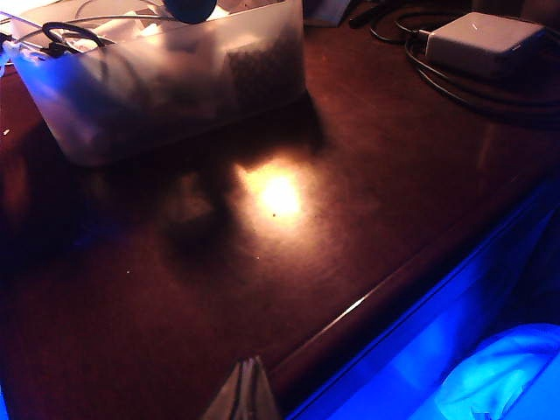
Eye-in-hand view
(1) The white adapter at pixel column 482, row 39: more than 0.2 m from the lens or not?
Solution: Yes.
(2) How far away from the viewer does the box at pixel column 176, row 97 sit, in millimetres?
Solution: The z-distance from the camera to the box at pixel column 176, row 97 is 305 mm.
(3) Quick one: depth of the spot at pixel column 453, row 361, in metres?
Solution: In camera coordinates, the spot at pixel column 453, row 361 has a depth of 0.822 m.
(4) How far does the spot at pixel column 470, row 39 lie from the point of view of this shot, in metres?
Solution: The spot at pixel column 470, row 39 appears at a camera distance of 0.364 m.
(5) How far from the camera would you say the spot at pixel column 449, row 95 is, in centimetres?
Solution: Along the camera's viewing axis, the spot at pixel column 449, row 95 is 34.5 cm out.
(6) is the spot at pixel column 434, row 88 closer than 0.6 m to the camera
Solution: Yes.
